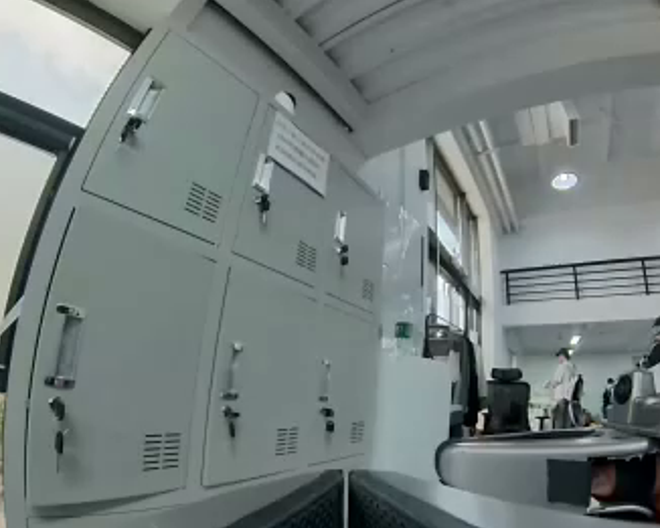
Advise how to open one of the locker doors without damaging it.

Make sure the door is unlocked with its key, then pull gently on the handle without bending the key.

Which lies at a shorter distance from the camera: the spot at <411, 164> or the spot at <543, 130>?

the spot at <411, 164>

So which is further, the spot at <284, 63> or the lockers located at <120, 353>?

the spot at <284, 63>

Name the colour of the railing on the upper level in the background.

The railing is black.

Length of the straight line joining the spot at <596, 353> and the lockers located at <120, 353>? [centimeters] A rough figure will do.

~667 cm

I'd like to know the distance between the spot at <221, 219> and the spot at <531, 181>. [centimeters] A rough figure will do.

~640 cm

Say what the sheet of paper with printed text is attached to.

An upper locker door

